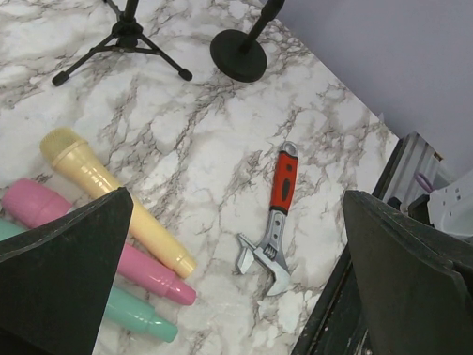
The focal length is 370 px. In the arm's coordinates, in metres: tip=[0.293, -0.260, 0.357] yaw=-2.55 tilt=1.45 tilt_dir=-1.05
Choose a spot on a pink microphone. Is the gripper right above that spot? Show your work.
Pink microphone: at (28, 201)
Going straight down, the gripper lands at: (119, 311)
Gap right in the image ≈ -0.111 m
Gap up in the image ≈ 0.096 m
Image right, in the arm's axes = (cos(yaw), sin(yaw)) = (cos(-2.55), sin(-2.55)) = (-0.830, -0.558)
Image up, in the arm's axes = (-sin(yaw), cos(yaw)) = (0.558, -0.830)
Move = gap right · image right + gap up · image up = -0.111 · (-0.830, -0.558) + 0.096 · (0.558, -0.830) = (0.146, -0.018) m
New position = tip + move = (0.293, -0.260) + (0.146, -0.018) = (0.439, -0.278) m
Distance to move = √(0.146² + (-0.018)²) = 0.147 m
Lined up (within 0.02 m)? 0.147 ≥ 0.02, so no
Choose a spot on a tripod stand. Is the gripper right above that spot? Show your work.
Tripod stand: at (128, 33)
Going straight down, the gripper lands at: (119, 311)
Gap right in the image ≈ -0.059 m (as if seen from straight overhead; perspective puts the point's pixel right of the landing spot)
Gap up in the image ≈ 0.350 m
Image right, in the arm's axes = (cos(yaw), sin(yaw)) = (cos(-2.55), sin(-2.55)) = (-0.830, -0.558)
Image up, in the arm's axes = (-sin(yaw), cos(yaw)) = (0.558, -0.830)
Move = gap right · image right + gap up · image up = -0.059 · (-0.830, -0.558) + 0.350 · (0.558, -0.830) = (0.244, -0.258) m
New position = tip + move = (0.293, -0.260) + (0.244, -0.258) = (0.537, -0.518) m
Distance to move = √(0.244² + (-0.258)²) = 0.355 m
Lined up (within 0.02 m)? 0.355 ≥ 0.02, so no
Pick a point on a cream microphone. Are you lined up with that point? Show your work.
Cream microphone: at (68, 152)
Going straight down, the gripper lands at: (119, 311)
Gap right in the image ≈ -0.089 m
Gap up in the image ≈ 0.158 m
Image right, in the arm's axes = (cos(yaw), sin(yaw)) = (cos(-2.55), sin(-2.55)) = (-0.830, -0.558)
Image up, in the arm's axes = (-sin(yaw), cos(yaw)) = (0.558, -0.830)
Move = gap right · image right + gap up · image up = -0.089 · (-0.830, -0.558) + 0.158 · (0.558, -0.830) = (0.162, -0.081) m
New position = tip + move = (0.293, -0.260) + (0.162, -0.081) = (0.455, -0.341) m
Distance to move = √(0.162² + (-0.081)²) = 0.181 m
Lined up (within 0.02 m)? 0.181 ≥ 0.02, so no
